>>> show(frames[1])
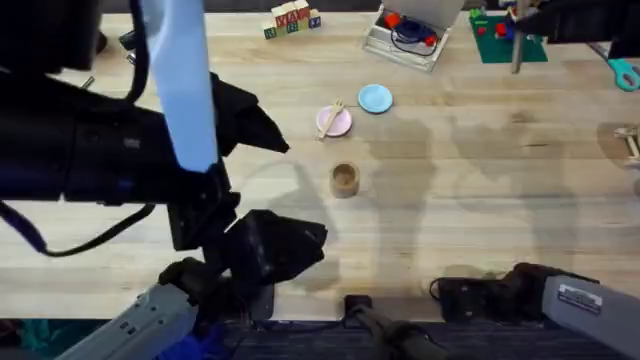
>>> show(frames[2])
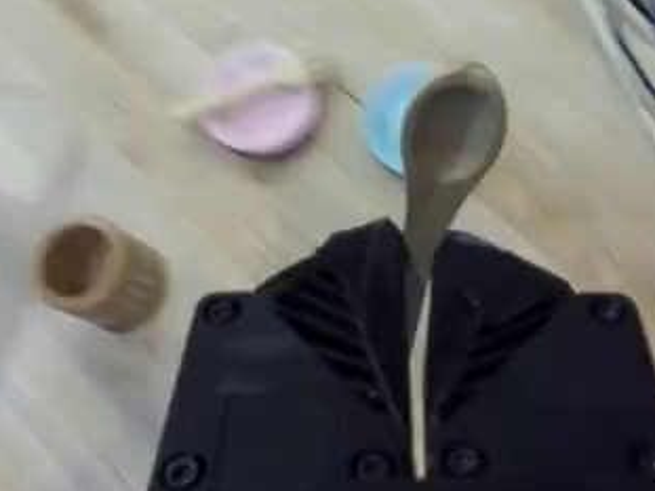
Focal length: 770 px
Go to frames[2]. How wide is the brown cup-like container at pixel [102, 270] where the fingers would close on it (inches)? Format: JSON {"result_in": 2.2}
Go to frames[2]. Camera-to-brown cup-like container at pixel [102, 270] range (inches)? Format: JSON {"result_in": 19.4}
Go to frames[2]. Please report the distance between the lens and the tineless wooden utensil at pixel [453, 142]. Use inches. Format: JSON {"result_in": 7.4}
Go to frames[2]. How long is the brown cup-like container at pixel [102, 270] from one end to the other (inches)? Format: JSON {"result_in": 3.1}
